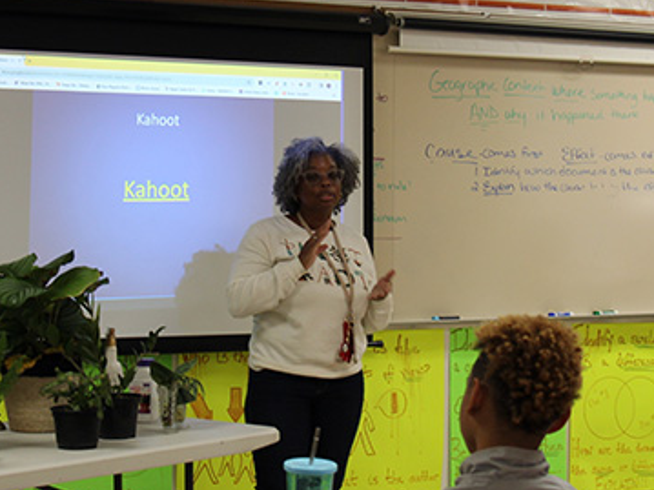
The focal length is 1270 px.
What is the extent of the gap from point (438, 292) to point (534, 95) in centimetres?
96

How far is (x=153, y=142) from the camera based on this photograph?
4.76m

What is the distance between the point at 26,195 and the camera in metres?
4.57

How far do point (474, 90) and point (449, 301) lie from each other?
0.89m

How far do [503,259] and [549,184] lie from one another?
15.5 inches

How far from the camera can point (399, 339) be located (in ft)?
17.1

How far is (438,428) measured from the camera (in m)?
5.33

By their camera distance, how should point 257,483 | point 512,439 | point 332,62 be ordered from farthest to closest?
1. point 332,62
2. point 257,483
3. point 512,439

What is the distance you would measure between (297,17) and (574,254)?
64.0 inches

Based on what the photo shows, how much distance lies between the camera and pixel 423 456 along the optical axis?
17.4 ft

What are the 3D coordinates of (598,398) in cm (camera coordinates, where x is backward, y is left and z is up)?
(-562, -119, -67)

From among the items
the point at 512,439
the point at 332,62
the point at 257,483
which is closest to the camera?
the point at 512,439

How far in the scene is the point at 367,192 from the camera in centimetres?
505

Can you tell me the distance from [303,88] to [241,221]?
22.9 inches

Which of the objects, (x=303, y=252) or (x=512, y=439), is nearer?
(x=512, y=439)

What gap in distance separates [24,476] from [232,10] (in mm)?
2342

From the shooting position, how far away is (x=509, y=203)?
540cm

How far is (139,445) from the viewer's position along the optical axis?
11.2 ft

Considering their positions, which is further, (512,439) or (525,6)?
(525,6)

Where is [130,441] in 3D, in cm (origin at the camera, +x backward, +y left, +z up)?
(-346, 53, -53)

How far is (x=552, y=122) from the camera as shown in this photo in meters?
5.48

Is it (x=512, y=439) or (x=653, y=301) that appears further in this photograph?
(x=653, y=301)

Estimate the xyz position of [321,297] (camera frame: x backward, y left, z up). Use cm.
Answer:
(-429, 2, -18)
